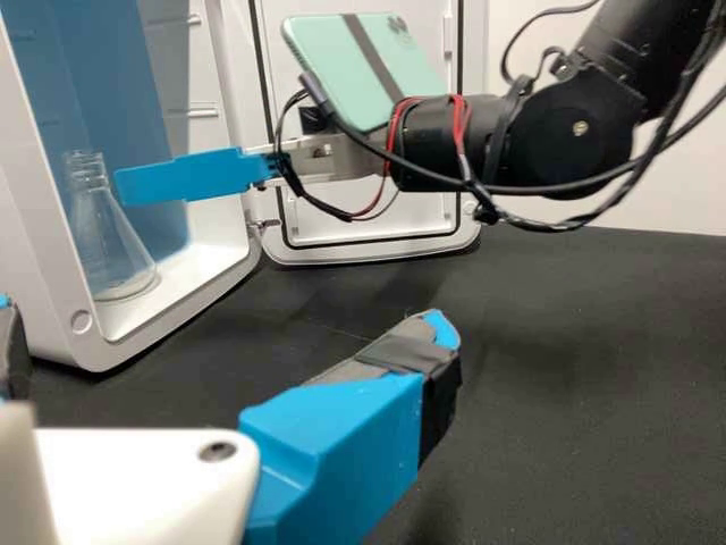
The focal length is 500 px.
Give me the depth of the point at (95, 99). 617 mm
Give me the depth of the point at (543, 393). 373 mm
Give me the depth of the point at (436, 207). 608 mm
